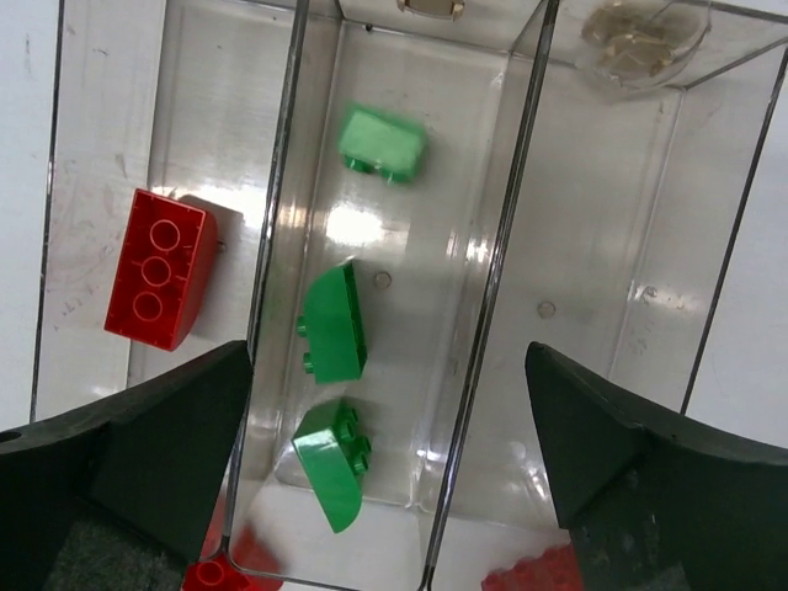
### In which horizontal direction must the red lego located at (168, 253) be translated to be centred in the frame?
right

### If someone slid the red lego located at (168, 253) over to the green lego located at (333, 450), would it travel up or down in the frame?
down

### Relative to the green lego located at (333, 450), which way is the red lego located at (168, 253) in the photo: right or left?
left

